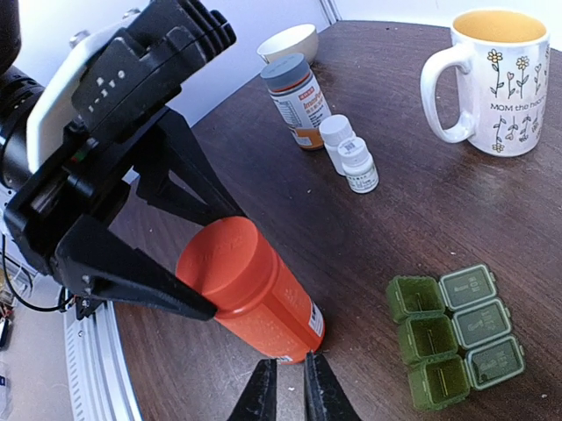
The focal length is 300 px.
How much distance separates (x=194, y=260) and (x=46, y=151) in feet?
0.30

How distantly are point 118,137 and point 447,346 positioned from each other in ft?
0.69

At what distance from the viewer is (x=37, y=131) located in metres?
0.08

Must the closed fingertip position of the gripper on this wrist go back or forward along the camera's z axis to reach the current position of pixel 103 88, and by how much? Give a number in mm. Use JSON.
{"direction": "back", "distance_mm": 22}

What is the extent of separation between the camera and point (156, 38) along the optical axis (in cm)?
6.3

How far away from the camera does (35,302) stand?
46.8cm

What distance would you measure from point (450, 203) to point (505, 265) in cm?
7.4

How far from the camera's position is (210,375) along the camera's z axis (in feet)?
0.75

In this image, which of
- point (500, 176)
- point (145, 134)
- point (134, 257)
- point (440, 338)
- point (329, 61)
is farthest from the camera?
point (329, 61)

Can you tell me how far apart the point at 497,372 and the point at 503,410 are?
2.7 centimetres

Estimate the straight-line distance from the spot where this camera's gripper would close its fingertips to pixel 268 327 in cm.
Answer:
6.7

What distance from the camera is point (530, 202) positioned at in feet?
0.63

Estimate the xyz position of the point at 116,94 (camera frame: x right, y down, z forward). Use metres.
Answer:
(-0.048, -0.032, 0.071)

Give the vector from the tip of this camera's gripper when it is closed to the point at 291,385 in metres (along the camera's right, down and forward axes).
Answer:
(0.003, 0.079, 0.106)

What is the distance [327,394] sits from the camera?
6.6 centimetres

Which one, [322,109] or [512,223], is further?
[322,109]

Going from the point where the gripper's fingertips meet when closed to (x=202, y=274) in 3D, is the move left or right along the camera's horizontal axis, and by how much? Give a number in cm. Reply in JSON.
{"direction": "left", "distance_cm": 4.4}

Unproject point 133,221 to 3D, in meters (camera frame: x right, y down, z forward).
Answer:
(-0.249, 0.021, 0.448)

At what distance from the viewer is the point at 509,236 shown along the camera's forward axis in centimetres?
18.8

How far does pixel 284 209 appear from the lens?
0.32 metres

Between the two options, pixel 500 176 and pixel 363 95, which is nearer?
pixel 500 176

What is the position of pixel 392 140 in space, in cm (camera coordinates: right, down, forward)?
(11.6, -7.4, 30.6)

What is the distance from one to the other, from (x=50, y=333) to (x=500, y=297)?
0.62 meters

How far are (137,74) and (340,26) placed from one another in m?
0.68

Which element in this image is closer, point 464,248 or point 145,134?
point 145,134

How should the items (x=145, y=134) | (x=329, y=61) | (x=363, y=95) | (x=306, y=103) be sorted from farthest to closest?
(x=329, y=61) → (x=363, y=95) → (x=306, y=103) → (x=145, y=134)

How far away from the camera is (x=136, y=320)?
310 millimetres
